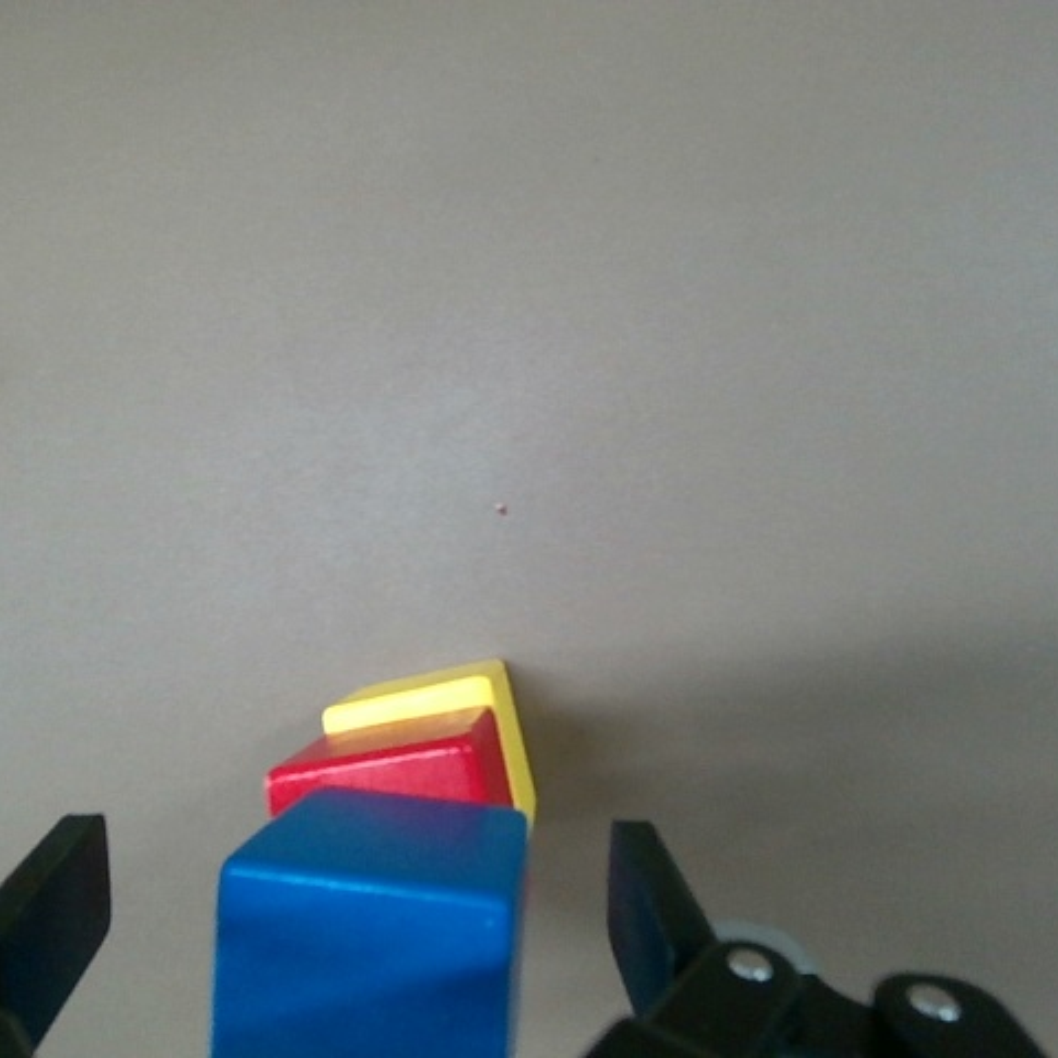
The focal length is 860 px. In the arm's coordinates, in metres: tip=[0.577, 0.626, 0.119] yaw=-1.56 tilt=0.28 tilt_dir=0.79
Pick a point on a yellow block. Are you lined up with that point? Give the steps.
Yellow block: pixel (474, 684)
Where the gripper would land: (368, 842)
Gap right in the picture ≈ 0.009 m
Gap up in the picture ≈ 0.023 m
Picture right, in the arm's axes = (cos(yaw), sin(yaw)) = (cos(-1.56), sin(-1.56)) = (0.011, -1.000)
Picture up, in the arm's axes = (-sin(yaw), cos(yaw)) = (1.000, 0.011)
Move = gap right * picture right + gap up * picture up = 0.009 * (0.011, -1.000) + 0.023 * (1.000, 0.011) = (0.023, -0.009) m
Target = tip + move = (0.577, 0.626) + (0.023, -0.009) = (0.600, 0.617) m
Distance to move = sqrt(0.023^2 + (-0.009)^2) = 0.025 m
Lined up (within 0.02 m)? 0.025 >= 0.02, so no
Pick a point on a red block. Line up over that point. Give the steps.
Red block: pixel (446, 754)
Where the gripper would land: (368, 842)
Gap right in the picture ≈ 0.010 m
Gap up in the picture ≈ 0.012 m
Picture right, in the arm's axes = (cos(yaw), sin(yaw)) = (cos(-1.56), sin(-1.56)) = (0.011, -1.000)
Picture up, in the arm's axes = (-sin(yaw), cos(yaw)) = (1.000, 0.011)
Move = gap right * picture right + gap up * picture up = 0.010 * (0.011, -1.000) + 0.012 * (1.000, 0.011) = (0.012, -0.010) m
Target = tip + move = (0.577, 0.626) + (0.012, -0.010) = (0.589, 0.616) m
Distance to move = sqrt(0.012^2 + (-0.010)^2) = 0.016 m
Lined up before the move (within 0.02 m)? 0.016 < 0.02, so yes
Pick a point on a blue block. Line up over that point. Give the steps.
Blue block: pixel (366, 904)
Where the gripper would land: (368, 842)
Gap right in the picture ≈ 0.007 m
Gap up in the picture ≈ -0.001 m
Picture right, in the arm's axes = (cos(yaw), sin(yaw)) = (cos(-1.56), sin(-1.56)) = (0.011, -1.000)
Picture up, in the arm's axes = (-sin(yaw), cos(yaw)) = (1.000, 0.011)
Move = gap right * picture right + gap up * picture up = 0.007 * (0.011, -1.000) + (-0.001) * (1.000, 0.011) = (-0.001, -0.007) m
Target = tip + move = (0.577, 0.626) + (-0.001, -0.007) = (0.576, 0.619) m
Distance to move = sqrt((-0.001)^2 + (-0.007)^2) = 0.007 m
Lined up before the move (within 0.02 m)? 0.007 < 0.02, so yes
